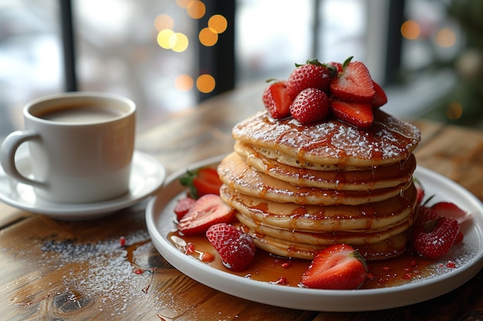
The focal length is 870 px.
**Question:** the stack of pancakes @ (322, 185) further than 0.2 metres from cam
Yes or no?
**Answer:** yes

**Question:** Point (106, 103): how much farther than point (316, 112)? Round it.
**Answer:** 0.11 metres

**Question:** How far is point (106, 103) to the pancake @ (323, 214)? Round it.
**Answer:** 0.22 metres

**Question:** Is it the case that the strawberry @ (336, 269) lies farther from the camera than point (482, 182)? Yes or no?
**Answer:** no

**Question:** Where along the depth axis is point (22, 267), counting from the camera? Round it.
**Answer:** 0.57 metres

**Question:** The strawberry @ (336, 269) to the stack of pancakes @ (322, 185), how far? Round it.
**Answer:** 0.06 metres

